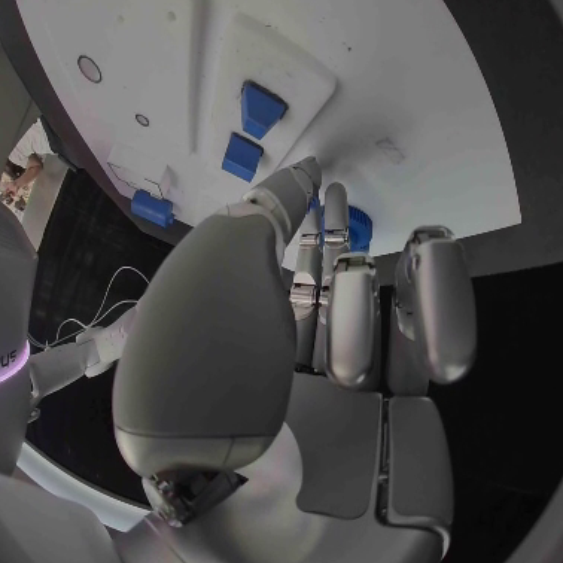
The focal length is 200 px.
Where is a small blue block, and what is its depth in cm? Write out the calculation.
Location: (262, 107)
Edge pixels: (245, 132), (268, 91)
Span in pixels = √((268 - 245)² + (132 - 91)²) = 47 px
True span ≈ 2.0 cm
Distance from the camera = focal length · true span / span in pixels = 200 · 2.0 / 47 = 8.5 cm
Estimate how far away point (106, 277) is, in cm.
125.0
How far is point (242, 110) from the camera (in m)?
0.09
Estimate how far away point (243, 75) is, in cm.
8.1
